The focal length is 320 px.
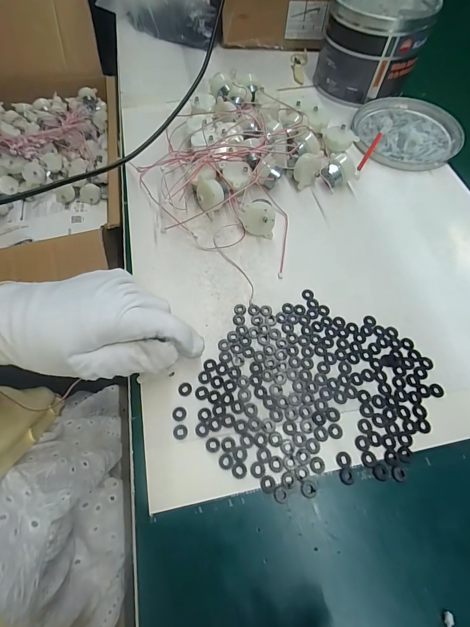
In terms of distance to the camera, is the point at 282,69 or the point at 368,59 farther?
the point at 282,69

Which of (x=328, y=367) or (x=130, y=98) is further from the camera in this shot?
(x=130, y=98)

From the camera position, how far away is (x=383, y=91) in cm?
41.2

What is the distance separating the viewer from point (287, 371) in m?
0.27

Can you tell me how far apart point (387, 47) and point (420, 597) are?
0.52 meters

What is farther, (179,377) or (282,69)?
(282,69)

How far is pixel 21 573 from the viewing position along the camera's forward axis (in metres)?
0.21

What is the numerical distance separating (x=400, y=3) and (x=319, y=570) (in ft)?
2.03

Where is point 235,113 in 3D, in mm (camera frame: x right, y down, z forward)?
(0, -241, 369)

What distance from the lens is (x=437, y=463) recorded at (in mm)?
247

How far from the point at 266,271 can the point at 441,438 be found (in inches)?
7.53

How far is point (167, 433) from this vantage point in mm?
249

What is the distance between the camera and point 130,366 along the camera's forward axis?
0.743ft

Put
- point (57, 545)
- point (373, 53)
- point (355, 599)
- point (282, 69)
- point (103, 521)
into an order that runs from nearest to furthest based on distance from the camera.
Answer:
point (355, 599), point (57, 545), point (103, 521), point (373, 53), point (282, 69)

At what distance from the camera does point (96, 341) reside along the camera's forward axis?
0.723 ft

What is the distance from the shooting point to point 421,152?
1.291 feet

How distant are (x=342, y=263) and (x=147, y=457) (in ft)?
0.79

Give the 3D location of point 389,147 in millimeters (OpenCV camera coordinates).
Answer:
(192, -208, 395)

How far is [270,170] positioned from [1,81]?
2.022 ft

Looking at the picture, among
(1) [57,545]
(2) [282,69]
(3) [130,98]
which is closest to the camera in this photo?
(1) [57,545]

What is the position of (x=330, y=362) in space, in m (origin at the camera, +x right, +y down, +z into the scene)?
(0.079, 0.039, 0.277)

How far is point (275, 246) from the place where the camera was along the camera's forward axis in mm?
328

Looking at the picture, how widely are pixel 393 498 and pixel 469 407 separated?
0.312 ft
